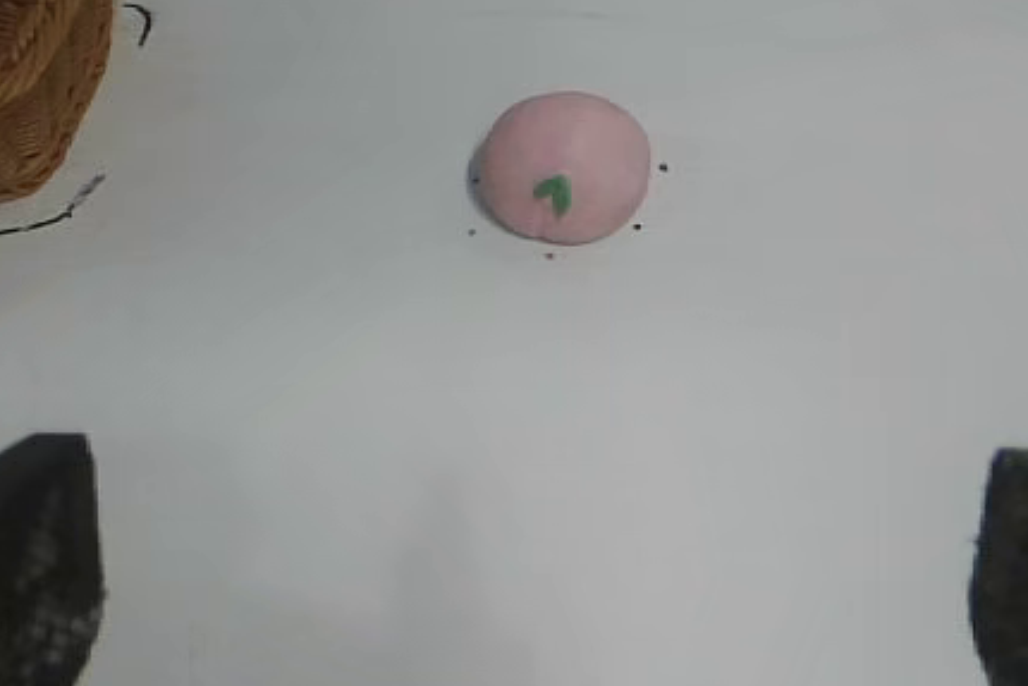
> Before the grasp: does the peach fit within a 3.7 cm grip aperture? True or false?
False.
